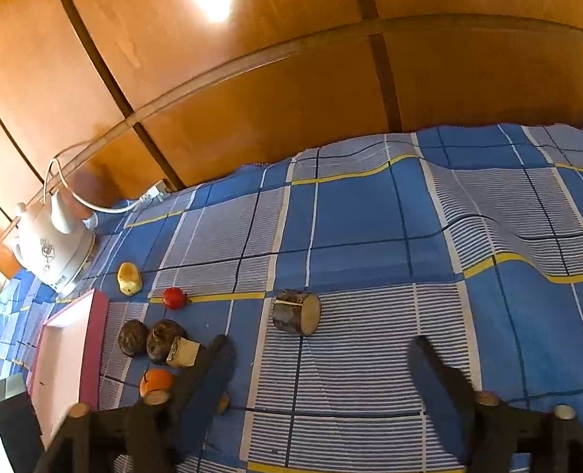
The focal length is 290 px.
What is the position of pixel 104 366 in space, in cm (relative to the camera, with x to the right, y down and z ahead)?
(-23.9, 15.4, 28.4)

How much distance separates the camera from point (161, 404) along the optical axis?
6.7 cm

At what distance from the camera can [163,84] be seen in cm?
36.6

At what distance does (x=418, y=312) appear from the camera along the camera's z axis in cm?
20.6

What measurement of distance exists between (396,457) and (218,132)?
457 millimetres

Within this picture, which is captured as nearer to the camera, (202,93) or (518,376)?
(518,376)

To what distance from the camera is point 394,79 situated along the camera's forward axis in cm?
33.1

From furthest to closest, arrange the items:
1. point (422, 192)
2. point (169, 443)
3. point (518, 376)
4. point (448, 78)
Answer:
1. point (448, 78)
2. point (422, 192)
3. point (518, 376)
4. point (169, 443)

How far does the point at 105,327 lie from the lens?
330mm

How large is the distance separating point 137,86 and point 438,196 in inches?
17.49

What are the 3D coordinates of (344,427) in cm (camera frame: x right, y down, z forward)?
(3.4, 13.1, 16.8)

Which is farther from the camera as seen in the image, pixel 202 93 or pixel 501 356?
pixel 202 93

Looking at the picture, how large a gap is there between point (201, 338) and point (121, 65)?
0.411 m

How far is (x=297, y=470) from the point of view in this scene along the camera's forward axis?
0.155m

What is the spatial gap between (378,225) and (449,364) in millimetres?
150

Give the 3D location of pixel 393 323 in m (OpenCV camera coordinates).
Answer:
(0.079, 0.067, 0.209)

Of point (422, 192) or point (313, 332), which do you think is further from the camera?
point (422, 192)

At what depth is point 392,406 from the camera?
0.545 feet

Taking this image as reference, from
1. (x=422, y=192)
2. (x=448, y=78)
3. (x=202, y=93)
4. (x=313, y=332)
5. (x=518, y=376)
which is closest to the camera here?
(x=518, y=376)

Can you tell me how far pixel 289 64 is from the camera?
33.8cm

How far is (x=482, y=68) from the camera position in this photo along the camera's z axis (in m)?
0.283

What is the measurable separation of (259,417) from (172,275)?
214mm

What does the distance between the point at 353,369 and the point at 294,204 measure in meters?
0.204
